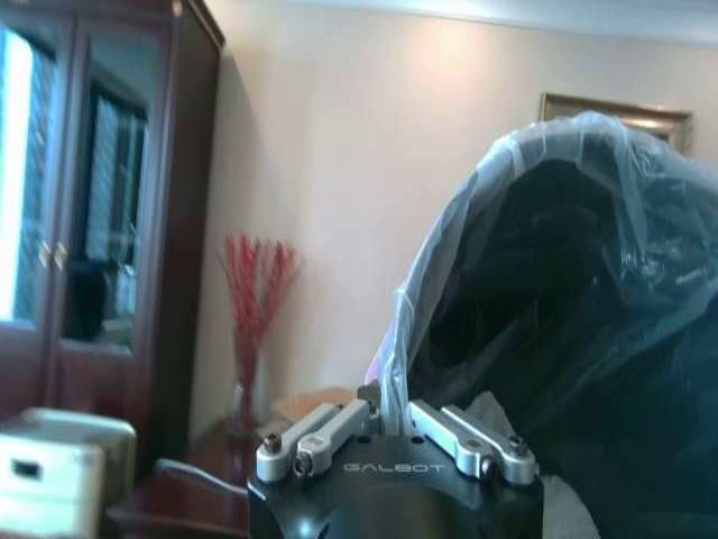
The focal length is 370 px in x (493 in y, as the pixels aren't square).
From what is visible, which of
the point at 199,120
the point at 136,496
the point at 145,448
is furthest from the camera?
the point at 199,120

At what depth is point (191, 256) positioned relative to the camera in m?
1.864

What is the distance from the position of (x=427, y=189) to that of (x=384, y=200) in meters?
0.244

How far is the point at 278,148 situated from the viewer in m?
2.030

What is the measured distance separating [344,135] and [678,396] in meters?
1.922

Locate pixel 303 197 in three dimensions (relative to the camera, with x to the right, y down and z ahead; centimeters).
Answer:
(-33.2, -31.2, 201.6)

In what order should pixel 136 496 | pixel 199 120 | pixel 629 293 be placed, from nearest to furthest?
pixel 629 293 → pixel 136 496 → pixel 199 120

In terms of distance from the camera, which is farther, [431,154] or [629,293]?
[431,154]

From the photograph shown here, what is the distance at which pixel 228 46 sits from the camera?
81.10 inches

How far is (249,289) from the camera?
1.821 m

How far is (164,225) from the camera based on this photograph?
1625 mm

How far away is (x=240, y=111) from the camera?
2.043m

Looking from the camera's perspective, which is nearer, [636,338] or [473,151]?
[636,338]

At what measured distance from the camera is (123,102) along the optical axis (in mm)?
1661

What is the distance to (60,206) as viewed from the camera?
1.631 metres

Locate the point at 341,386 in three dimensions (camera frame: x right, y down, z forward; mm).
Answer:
(-118, 456, 1948)

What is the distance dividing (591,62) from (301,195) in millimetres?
1693

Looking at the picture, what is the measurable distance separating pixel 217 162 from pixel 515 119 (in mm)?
1659

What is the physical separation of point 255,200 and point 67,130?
845 millimetres

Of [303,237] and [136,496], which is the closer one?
[136,496]

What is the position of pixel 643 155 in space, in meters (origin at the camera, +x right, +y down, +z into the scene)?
(0.162, -0.051, 0.211)

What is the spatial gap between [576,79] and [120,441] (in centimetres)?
252.4

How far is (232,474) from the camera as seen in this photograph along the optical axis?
145.5 cm
